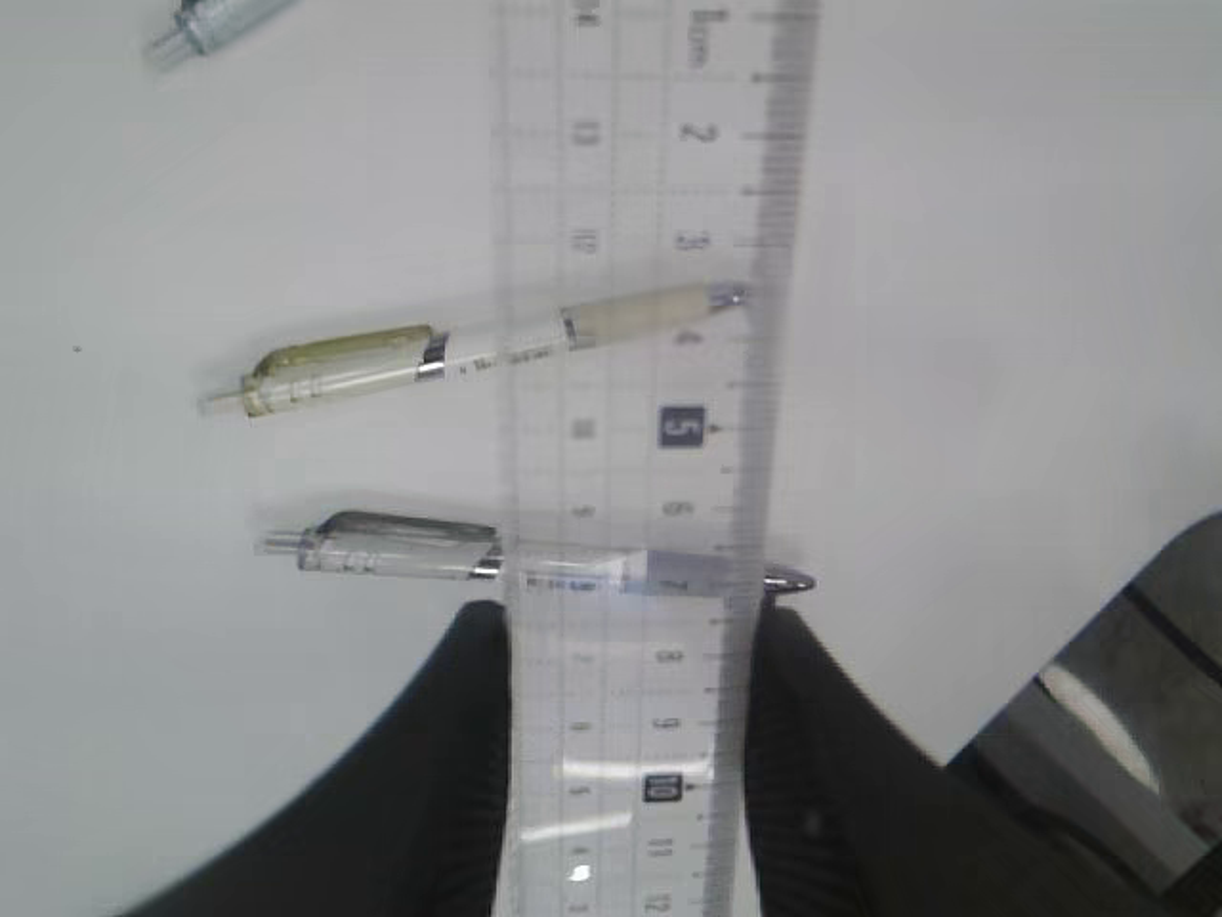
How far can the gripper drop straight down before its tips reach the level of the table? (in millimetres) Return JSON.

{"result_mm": 135}

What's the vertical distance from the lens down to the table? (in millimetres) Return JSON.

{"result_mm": 252}

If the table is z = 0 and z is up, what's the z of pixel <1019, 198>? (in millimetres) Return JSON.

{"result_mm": 0}

